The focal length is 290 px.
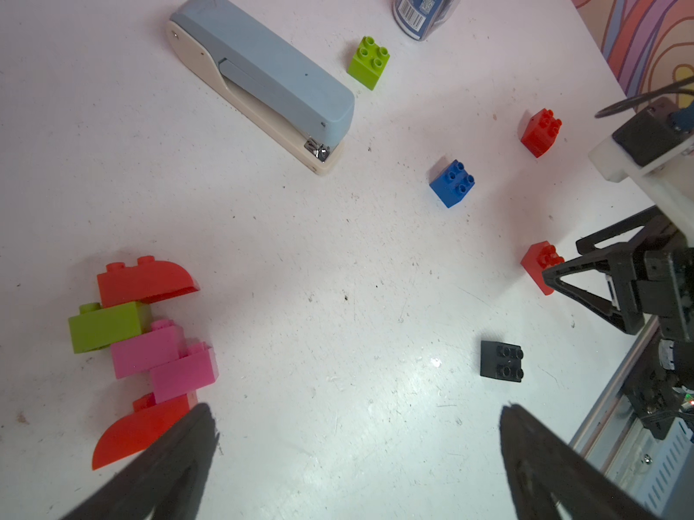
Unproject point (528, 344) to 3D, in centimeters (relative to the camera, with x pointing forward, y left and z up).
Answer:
(30.5, -19.3, -8.4)

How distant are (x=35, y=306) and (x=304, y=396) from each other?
17.9cm

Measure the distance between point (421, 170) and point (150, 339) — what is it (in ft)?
0.874

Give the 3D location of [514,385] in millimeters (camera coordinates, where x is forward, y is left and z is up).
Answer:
(289, -168, -117)

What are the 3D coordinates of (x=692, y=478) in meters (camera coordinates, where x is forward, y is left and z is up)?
(0.346, -0.418, -0.248)

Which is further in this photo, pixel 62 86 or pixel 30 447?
pixel 62 86

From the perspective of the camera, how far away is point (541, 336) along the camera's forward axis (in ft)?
1.026

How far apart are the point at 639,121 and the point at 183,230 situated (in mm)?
337

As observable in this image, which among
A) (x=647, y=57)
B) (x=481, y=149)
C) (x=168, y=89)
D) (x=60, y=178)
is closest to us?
(x=60, y=178)

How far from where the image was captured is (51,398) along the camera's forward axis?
178mm

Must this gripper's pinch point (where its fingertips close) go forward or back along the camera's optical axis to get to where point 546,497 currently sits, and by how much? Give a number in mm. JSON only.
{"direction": "back", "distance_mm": 18}

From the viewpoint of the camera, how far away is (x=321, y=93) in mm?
206

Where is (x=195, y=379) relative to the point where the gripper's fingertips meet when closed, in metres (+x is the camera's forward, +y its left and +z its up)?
(0.081, 0.092, -0.018)

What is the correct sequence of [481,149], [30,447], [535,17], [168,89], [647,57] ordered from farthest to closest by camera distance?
[647,57], [535,17], [481,149], [168,89], [30,447]

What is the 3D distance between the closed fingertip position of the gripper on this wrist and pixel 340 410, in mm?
148

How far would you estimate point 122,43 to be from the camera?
0.753 feet

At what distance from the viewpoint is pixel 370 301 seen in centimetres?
25.5

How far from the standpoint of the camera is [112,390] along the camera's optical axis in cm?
18.8

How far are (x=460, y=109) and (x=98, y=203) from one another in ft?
1.174

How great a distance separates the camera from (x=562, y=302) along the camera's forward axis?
1.094 feet

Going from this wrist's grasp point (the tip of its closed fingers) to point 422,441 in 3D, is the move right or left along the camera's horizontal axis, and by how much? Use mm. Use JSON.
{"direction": "right", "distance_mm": 62}

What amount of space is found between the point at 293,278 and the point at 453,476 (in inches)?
8.25

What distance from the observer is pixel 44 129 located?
20.2 cm

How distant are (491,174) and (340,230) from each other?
201 mm

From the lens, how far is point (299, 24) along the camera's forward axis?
11.29 inches

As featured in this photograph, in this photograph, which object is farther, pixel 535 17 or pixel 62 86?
pixel 535 17

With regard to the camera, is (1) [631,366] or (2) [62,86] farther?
(1) [631,366]
